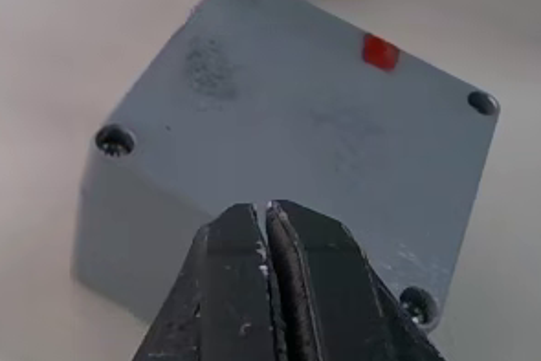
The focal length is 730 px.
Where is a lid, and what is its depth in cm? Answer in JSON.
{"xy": [312, 96], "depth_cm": 15.8}
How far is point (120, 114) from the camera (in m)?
0.14
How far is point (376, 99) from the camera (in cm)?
16.2
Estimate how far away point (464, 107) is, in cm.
16.7
